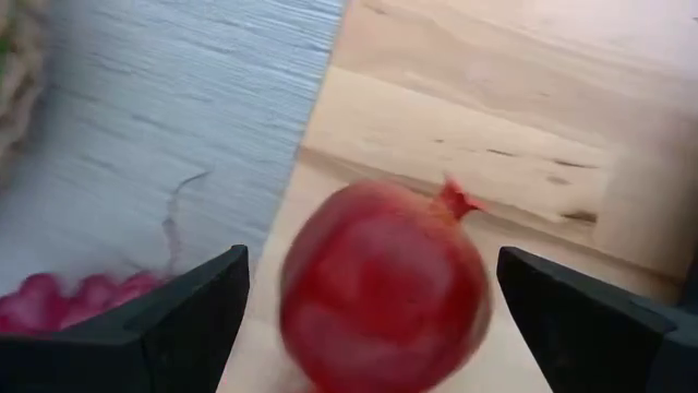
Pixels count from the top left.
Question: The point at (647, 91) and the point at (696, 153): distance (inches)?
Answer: Approximately 1.4 inches

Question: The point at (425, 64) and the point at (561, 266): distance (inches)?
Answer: Approximately 4.9 inches

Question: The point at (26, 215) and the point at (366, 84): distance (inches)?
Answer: Approximately 8.3 inches

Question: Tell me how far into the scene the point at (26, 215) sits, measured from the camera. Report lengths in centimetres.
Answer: Approximately 20.6 centimetres

